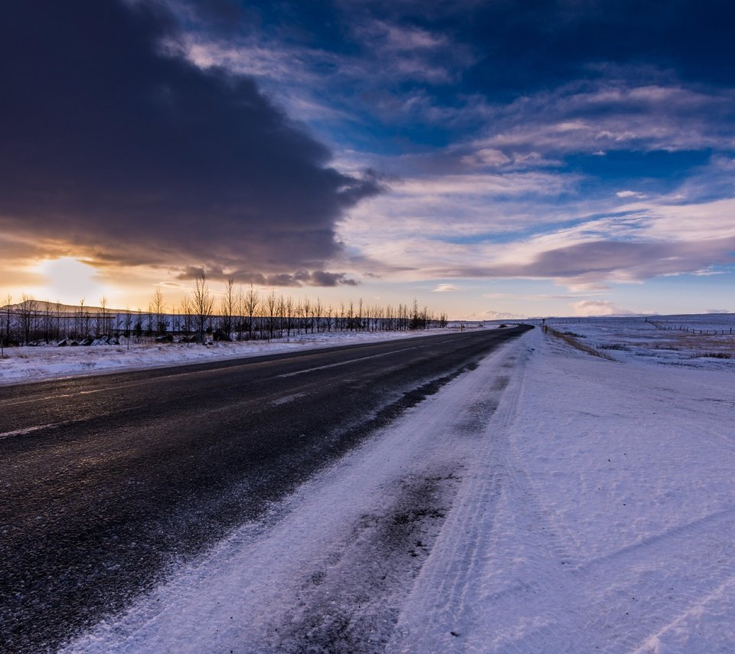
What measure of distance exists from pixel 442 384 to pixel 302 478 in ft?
20.7

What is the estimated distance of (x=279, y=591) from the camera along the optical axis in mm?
2113

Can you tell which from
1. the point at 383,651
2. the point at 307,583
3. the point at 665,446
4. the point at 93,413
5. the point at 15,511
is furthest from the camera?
the point at 93,413

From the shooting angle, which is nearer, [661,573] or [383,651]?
[383,651]

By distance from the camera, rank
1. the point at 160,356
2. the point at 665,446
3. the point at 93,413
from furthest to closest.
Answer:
the point at 160,356 > the point at 93,413 > the point at 665,446

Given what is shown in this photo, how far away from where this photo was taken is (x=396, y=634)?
72.0 inches

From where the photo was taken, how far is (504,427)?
5.77m

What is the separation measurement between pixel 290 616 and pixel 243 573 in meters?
0.46

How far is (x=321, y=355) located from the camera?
16422 millimetres

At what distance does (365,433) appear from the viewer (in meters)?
5.30

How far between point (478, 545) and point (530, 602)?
1.87 feet

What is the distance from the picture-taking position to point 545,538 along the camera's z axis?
273 cm

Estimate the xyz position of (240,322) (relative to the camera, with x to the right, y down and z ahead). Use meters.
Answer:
(-20.87, -0.81, 62.16)

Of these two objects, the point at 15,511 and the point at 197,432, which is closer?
the point at 15,511

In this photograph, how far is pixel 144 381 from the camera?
8.91 metres

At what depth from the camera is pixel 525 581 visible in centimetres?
224

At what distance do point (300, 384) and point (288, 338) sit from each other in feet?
111

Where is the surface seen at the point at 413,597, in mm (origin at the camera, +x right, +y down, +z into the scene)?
(251, 1494, 2096)

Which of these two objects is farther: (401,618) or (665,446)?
(665,446)

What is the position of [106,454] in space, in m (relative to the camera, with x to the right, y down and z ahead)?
(-2.85, 1.39, 4.14)

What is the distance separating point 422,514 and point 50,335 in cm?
5208

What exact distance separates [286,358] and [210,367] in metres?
3.48

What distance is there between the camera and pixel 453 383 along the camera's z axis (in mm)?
9820
